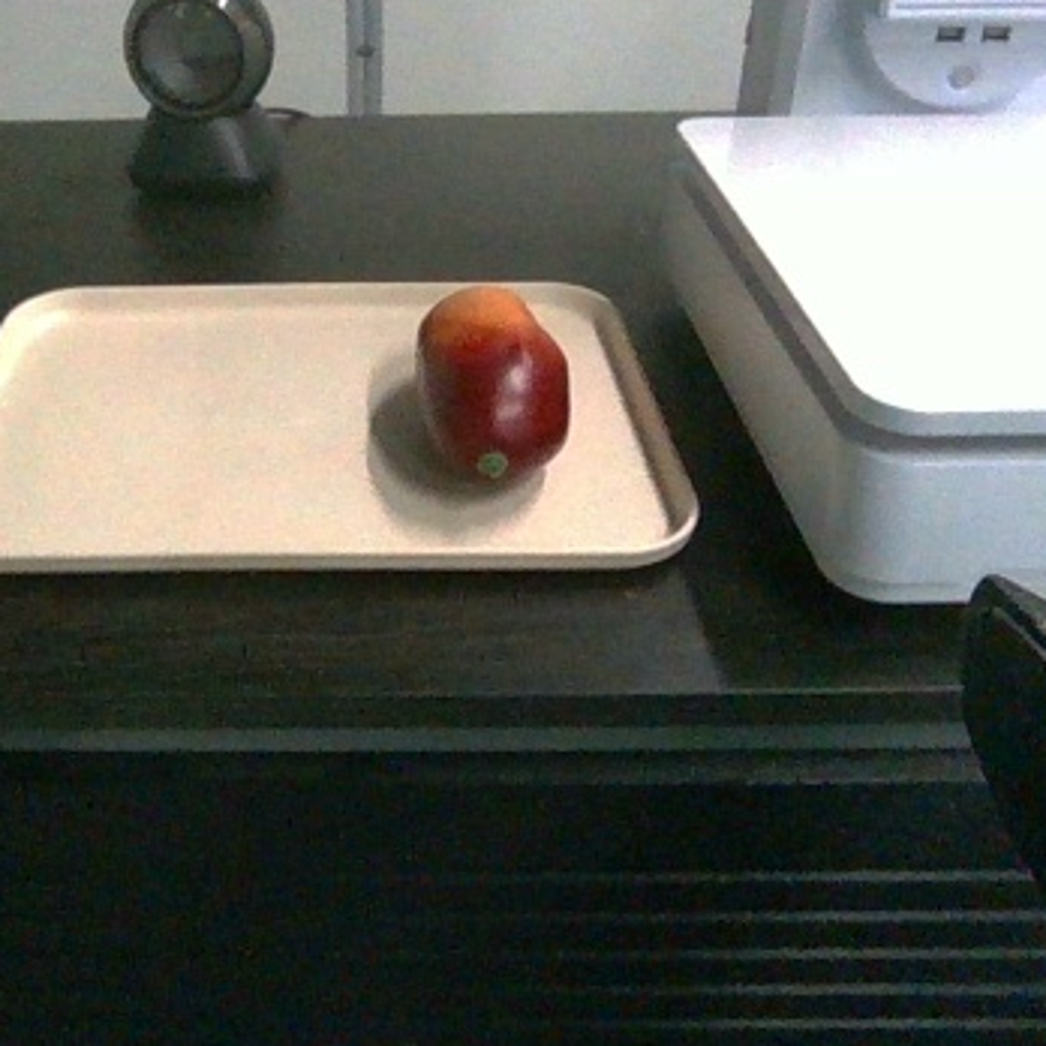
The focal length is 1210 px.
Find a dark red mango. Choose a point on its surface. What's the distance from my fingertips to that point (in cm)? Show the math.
Where the fingertips would meet: at (457, 656), depth ≈ 10.0 cm
Dark red mango: at (491, 383), depth ≈ 46.0 cm
Ahead = object depth − fingertip depth = 46.0 − 10.0 = 36.0 cm
Right of the fingertips ≈ 4.4 cm
Down from the fingertips ≈ -2.3 cm
Straight-line distance = √(ahead² + right² + down²) = √(36.0² + 4.4² + (-2.3)²) = 36.3 cm
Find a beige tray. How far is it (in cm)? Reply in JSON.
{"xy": [169, 434], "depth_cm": 52.2}
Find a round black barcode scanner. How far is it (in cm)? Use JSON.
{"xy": [202, 79], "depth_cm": 74.5}
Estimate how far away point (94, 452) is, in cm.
51.0
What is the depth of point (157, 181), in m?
0.765
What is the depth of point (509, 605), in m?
0.424
